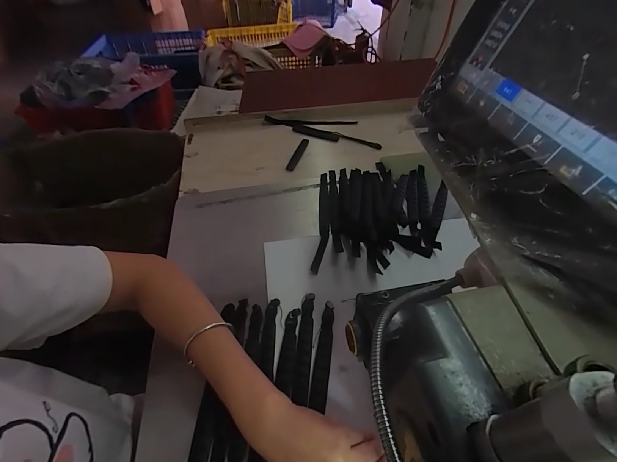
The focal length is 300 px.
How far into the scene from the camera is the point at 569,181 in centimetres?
15.1

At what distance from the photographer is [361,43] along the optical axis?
2.390 m

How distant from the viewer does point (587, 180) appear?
145 millimetres

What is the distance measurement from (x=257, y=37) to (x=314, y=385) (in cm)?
263.6

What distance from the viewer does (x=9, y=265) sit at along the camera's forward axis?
234mm

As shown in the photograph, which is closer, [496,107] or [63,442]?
[496,107]

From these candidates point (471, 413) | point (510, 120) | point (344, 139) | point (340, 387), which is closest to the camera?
point (471, 413)

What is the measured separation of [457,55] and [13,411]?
42.0cm

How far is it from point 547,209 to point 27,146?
2.983 feet

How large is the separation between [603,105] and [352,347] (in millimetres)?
189

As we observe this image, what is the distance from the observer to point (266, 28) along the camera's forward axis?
219.4 centimetres

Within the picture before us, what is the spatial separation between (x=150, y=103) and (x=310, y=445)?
3.686ft

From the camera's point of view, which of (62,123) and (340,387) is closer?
(340,387)

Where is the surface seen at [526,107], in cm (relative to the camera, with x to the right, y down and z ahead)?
(12.7, -7.2, 17.5)

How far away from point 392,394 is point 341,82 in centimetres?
127.2

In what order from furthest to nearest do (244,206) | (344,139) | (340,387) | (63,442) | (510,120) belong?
(344,139) → (244,206) → (340,387) → (63,442) → (510,120)

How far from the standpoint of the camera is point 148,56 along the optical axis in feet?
6.077

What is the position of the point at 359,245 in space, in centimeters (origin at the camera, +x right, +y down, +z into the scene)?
(7.9, 2.2, 46.3)

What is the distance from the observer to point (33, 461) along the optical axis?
20.8 cm

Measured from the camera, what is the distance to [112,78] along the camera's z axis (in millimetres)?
940

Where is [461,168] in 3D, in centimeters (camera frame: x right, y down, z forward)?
(10.1, -4.1, 19.9)

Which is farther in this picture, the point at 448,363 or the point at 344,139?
the point at 344,139

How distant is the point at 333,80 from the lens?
3.889ft
